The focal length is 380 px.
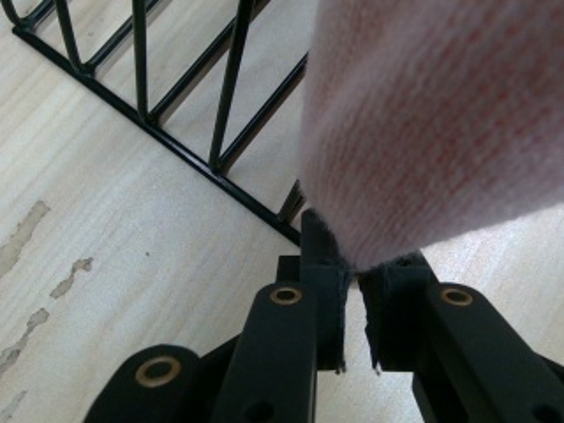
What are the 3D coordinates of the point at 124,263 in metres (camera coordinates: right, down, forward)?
(-0.058, 0.019, 0.146)

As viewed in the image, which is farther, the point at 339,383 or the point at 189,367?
the point at 339,383

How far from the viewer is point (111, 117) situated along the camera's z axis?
155 millimetres

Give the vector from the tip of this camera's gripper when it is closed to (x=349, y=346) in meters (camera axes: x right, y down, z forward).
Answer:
(0.005, 0.041, 0.024)

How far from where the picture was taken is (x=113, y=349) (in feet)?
0.469

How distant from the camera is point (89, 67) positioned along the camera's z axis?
15.4 centimetres

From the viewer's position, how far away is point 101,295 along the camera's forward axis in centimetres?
14.5

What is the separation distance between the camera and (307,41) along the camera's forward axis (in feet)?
0.519

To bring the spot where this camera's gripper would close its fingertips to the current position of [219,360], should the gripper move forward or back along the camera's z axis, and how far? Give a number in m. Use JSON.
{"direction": "back", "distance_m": 0.047}

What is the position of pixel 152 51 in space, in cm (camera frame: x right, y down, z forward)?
(-5.2, -6.5, 16.0)

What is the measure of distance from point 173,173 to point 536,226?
0.145m

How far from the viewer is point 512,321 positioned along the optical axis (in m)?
0.141

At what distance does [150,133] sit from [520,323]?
0.161 metres

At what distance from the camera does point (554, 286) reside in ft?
0.466

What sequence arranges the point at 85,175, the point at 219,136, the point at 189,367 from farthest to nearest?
the point at 85,175
the point at 219,136
the point at 189,367

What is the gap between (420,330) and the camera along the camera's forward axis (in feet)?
0.254

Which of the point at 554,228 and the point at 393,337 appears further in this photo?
the point at 554,228

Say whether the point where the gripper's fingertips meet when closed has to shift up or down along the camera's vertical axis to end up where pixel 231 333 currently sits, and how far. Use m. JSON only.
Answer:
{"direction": "down", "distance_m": 0.038}

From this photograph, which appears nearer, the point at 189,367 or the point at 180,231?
the point at 189,367

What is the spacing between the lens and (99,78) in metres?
0.158

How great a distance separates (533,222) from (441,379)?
0.112m

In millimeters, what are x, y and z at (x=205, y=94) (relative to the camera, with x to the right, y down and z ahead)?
(-30, -47, 156)

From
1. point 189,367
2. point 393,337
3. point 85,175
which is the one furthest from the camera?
point 85,175

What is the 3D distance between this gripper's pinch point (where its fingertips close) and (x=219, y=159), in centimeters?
5.9

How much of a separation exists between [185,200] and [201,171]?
1.2cm

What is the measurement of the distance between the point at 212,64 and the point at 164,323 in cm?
10.3
